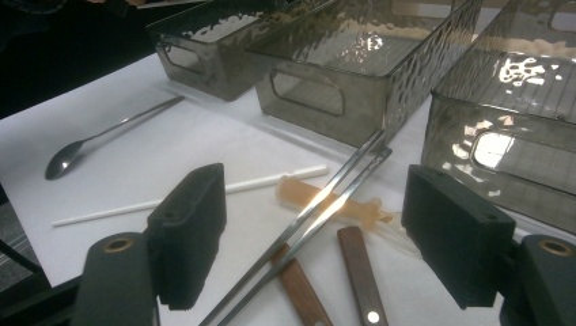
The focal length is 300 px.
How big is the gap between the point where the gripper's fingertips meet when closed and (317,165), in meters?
0.16

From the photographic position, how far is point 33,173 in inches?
12.78

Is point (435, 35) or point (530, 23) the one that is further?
point (530, 23)

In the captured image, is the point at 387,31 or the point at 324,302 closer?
the point at 324,302

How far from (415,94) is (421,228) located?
0.729 ft

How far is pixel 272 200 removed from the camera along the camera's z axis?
0.807 ft

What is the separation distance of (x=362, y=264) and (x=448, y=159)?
0.326ft

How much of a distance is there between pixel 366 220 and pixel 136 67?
1.584ft

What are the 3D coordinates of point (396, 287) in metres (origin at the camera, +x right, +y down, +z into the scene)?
(0.066, 0.076, 0.180)

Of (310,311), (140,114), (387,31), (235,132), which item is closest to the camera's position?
(310,311)

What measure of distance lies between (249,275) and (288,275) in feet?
0.09

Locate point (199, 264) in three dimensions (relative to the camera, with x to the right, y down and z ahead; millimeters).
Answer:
(-22, 25, 73)

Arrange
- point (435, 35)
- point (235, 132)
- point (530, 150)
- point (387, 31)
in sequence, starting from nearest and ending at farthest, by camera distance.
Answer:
point (530, 150), point (435, 35), point (235, 132), point (387, 31)

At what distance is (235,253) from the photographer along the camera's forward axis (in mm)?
213

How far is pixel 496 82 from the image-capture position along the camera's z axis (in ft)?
1.05

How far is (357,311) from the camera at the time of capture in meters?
0.17

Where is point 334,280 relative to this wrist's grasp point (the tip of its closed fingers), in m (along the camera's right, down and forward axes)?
(0.021, 0.069, 0.076)

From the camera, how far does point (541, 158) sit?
233mm

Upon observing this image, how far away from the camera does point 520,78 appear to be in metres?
0.32

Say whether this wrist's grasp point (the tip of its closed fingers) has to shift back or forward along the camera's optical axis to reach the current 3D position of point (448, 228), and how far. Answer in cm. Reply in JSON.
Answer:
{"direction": "back", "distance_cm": 3.5}

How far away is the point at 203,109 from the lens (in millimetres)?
373

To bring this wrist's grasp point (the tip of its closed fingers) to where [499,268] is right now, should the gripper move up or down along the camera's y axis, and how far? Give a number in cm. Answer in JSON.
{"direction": "down", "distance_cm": 1.8}

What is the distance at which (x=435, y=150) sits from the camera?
214mm

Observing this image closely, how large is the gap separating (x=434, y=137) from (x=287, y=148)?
0.436 ft

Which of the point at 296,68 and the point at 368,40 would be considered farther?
the point at 368,40

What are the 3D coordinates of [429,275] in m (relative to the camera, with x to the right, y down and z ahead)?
(0.088, 0.069, 0.182)

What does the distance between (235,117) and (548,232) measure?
0.970 ft
